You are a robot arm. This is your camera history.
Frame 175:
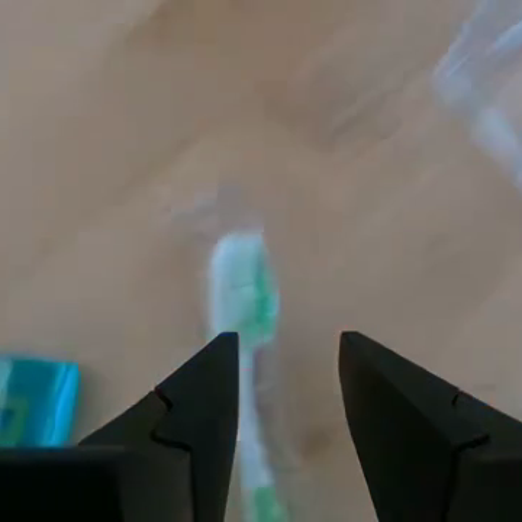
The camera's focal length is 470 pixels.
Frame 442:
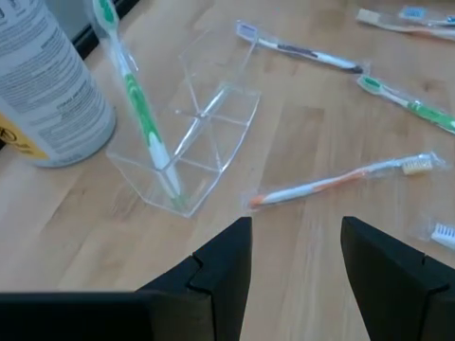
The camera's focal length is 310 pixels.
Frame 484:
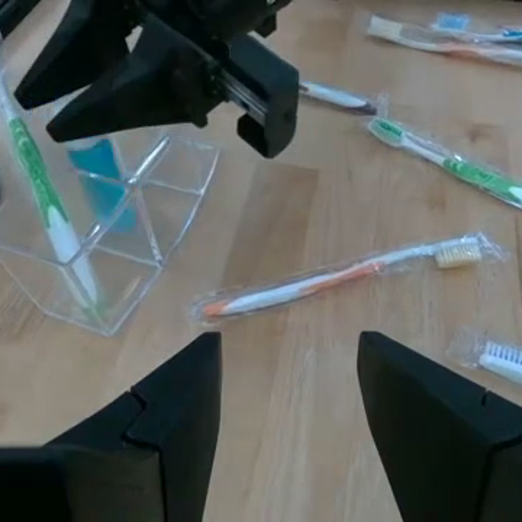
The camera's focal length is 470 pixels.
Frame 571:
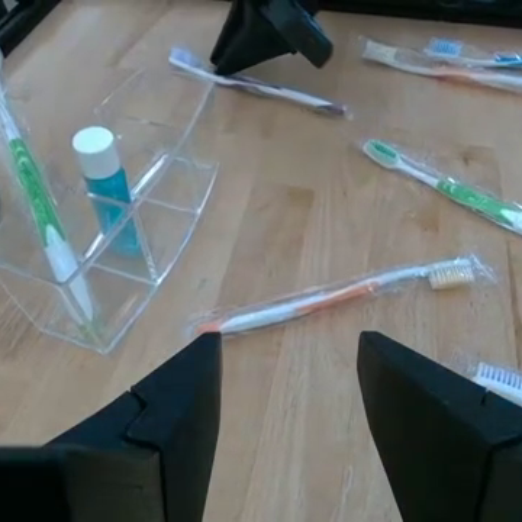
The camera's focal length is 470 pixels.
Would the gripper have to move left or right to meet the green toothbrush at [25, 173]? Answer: Left.
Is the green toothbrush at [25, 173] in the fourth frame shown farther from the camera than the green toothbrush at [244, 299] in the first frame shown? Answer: Yep.
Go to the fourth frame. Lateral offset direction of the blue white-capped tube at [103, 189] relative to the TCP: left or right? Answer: Left.
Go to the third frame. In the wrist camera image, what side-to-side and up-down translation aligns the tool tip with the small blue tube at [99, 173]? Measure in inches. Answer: Left 3.9 inches and up 0.5 inches.
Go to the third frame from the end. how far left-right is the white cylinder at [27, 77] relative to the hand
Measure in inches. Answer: Left 8.1 inches.
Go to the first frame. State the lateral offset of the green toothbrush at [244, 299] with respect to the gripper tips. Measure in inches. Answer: Left 0.4 inches.
